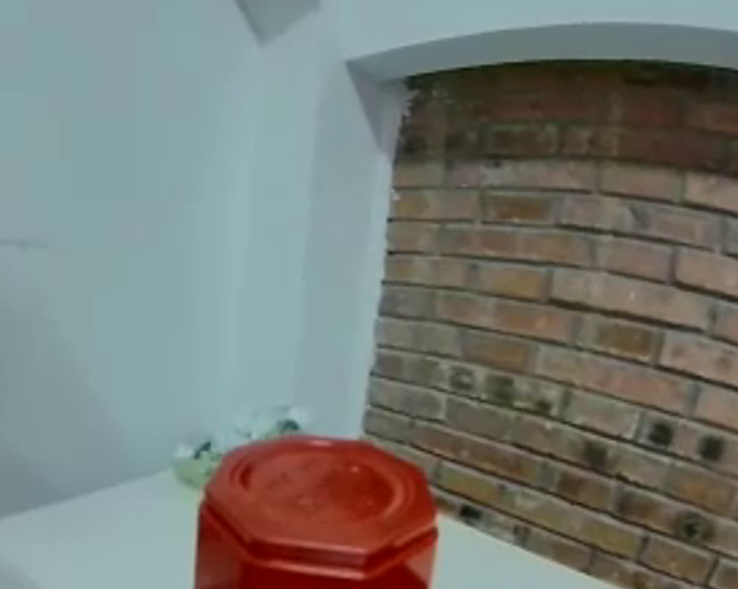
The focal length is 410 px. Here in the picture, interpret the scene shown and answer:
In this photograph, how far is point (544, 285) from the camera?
64.6 centimetres

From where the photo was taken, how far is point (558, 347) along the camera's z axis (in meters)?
0.62

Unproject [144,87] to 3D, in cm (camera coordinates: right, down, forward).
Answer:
(-31.2, -32.4, 55.2)

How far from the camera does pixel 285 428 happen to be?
0.51 m

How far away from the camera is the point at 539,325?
64.4 cm

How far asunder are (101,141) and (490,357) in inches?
26.38

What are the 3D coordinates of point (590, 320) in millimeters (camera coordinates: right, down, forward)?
(335, 25, 605)

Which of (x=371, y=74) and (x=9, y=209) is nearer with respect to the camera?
(x=9, y=209)

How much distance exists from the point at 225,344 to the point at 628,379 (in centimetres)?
65.3

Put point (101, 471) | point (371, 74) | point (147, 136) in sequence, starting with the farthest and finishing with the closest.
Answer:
1. point (371, 74)
2. point (147, 136)
3. point (101, 471)

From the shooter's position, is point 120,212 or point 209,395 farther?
point 209,395

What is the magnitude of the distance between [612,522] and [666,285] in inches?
14.35

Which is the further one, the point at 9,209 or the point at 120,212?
the point at 120,212

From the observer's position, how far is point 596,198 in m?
0.62

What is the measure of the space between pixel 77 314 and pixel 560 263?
2.323 feet

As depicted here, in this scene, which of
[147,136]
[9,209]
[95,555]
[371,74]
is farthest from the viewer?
[371,74]

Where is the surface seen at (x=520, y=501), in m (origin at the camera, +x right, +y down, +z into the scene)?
(0.267, 0.330, 0.616)

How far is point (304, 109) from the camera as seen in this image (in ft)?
2.18

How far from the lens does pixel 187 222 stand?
0.62 meters

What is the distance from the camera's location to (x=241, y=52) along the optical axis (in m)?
0.69

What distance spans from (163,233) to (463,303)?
0.50 meters

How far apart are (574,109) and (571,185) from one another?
12.6 cm

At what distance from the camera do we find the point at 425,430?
72.0 cm
